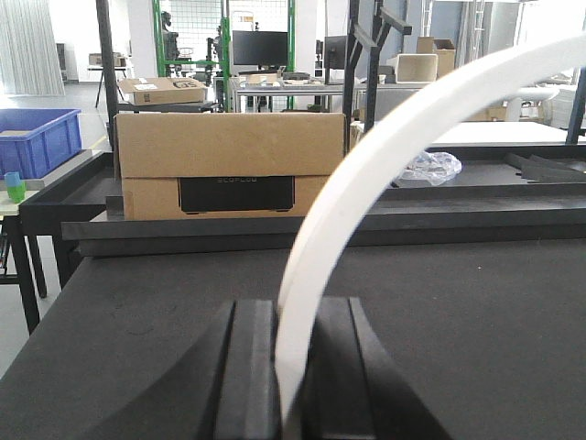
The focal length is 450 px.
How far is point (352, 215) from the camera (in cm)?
8.2
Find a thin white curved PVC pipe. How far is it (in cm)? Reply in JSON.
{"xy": [366, 165], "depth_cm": 8.3}
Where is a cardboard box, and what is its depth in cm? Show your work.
Location: (230, 169)
Edges: (230, 113), (231, 217)
Size in pixels = sqrt((231 - 230)^2 + (217 - 113)^2) = 104 px
True size ≈ 21.4 cm
Distance = focal length * true size / size in pixels = 450 * 21.4 / 104 = 92.6 cm
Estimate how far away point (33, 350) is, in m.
0.659
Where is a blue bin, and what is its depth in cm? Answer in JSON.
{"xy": [32, 137], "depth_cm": 139.4}
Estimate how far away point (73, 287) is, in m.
0.817
